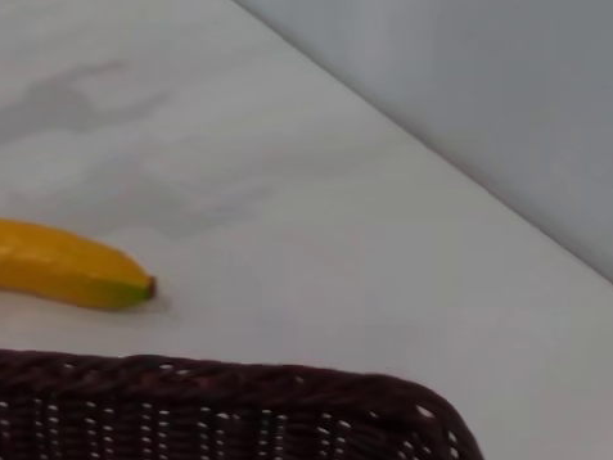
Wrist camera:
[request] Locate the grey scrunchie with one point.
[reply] not in this picture
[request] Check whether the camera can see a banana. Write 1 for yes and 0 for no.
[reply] 1
